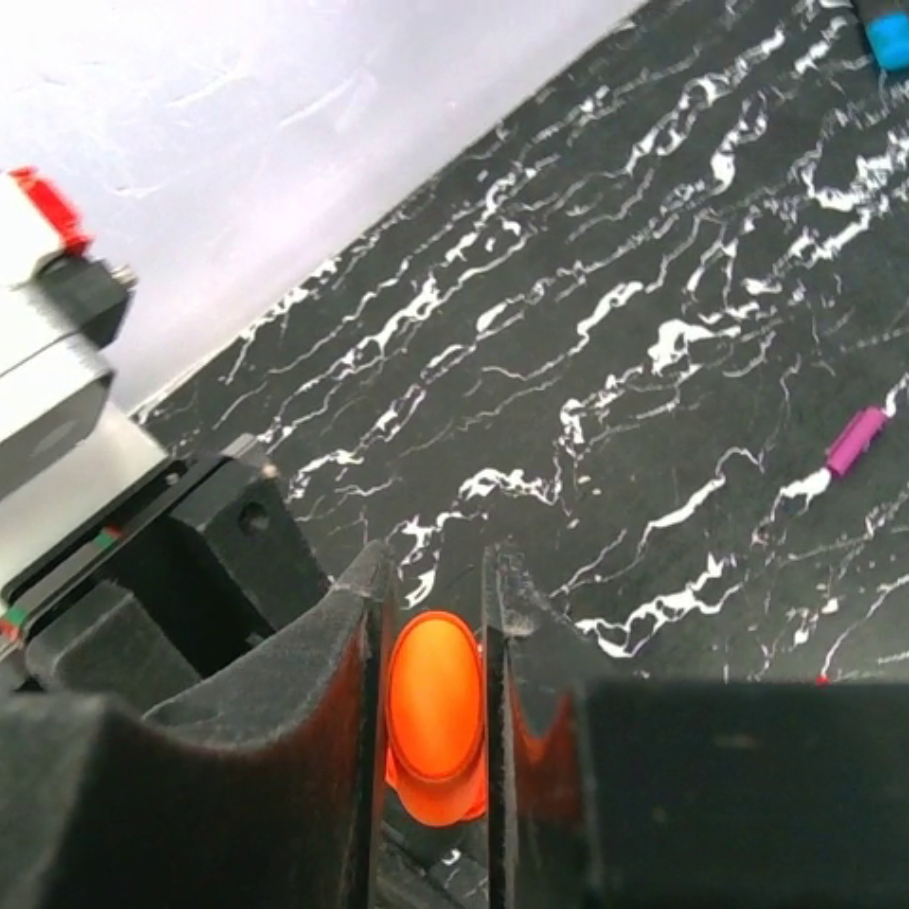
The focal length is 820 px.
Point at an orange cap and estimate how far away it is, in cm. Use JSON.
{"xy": [434, 705], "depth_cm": 11.5}
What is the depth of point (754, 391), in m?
0.484
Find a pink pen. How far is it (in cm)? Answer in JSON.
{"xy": [870, 421], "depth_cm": 44.4}
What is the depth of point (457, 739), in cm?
11.6
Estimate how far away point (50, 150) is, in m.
0.530
